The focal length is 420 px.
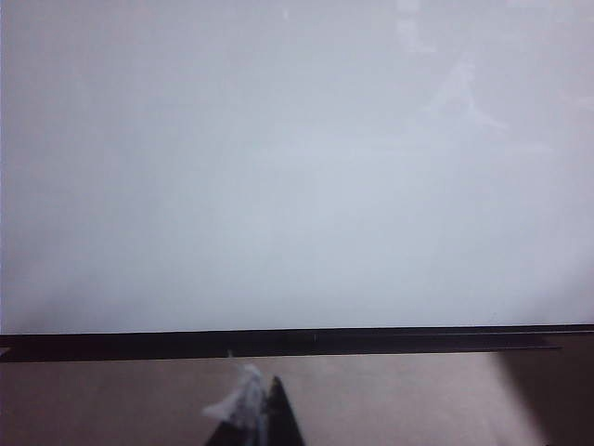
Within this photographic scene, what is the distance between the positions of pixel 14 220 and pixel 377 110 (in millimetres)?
354

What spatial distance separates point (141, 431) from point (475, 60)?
43.0 centimetres

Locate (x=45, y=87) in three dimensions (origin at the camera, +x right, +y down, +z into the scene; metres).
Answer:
(-0.215, -0.113, 0.352)

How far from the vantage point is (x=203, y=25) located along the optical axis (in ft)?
1.113

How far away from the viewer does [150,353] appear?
454mm

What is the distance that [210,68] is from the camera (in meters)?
0.353

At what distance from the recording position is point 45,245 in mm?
413

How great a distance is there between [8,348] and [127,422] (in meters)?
0.187

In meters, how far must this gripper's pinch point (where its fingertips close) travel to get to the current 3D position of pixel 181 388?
0.356

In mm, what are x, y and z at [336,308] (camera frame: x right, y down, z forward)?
(35, 93, 467)

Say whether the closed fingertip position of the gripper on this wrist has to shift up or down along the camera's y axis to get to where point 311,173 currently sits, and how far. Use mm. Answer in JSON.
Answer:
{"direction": "up", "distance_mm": 86}

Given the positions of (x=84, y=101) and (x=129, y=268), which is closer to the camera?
(x=84, y=101)

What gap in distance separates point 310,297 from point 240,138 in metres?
0.187

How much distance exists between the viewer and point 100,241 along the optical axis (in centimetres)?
41.4

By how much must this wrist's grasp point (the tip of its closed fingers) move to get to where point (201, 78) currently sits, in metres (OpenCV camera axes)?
(-0.078, -0.161, 0.262)

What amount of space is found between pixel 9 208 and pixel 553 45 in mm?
509

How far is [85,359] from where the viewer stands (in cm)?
44.6

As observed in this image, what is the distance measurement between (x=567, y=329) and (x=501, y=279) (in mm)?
118

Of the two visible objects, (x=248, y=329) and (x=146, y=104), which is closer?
(x=146, y=104)

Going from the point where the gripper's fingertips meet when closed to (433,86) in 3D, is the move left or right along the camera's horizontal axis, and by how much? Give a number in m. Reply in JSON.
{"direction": "right", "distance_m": 0.123}

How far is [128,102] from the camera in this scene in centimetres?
36.1

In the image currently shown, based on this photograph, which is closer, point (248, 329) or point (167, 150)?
point (167, 150)

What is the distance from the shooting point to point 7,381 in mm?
417

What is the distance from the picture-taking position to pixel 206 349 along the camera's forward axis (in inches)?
18.10

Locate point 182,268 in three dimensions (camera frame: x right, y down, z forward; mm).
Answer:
(-126, 46, 433)
